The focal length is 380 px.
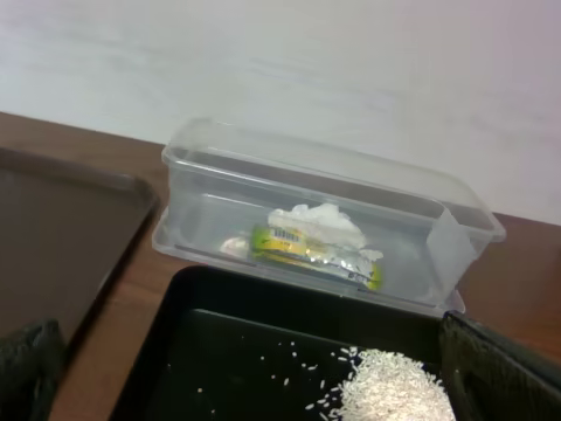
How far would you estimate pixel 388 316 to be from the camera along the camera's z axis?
1.040ft

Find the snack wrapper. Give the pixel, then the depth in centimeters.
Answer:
[310, 248], 39.7 centimeters

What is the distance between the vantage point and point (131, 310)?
0.305 meters

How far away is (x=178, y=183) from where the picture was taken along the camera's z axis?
34.8cm

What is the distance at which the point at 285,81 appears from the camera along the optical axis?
546 millimetres

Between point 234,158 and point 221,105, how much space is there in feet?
0.702

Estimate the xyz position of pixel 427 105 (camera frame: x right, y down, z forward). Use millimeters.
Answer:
(210, -151, 570)

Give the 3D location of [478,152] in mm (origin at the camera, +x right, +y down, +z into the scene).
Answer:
(301, -89, 612)

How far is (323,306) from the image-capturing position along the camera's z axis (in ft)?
1.032

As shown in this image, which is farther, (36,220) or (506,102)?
(506,102)

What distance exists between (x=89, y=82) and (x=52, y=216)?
0.872 ft

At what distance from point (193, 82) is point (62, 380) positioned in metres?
0.431

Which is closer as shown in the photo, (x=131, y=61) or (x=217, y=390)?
(x=217, y=390)

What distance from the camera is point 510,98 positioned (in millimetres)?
569

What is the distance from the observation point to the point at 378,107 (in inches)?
22.41

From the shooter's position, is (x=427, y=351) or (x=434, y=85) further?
(x=434, y=85)

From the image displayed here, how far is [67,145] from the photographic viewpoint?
522mm

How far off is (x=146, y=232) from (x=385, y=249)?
10.50 inches
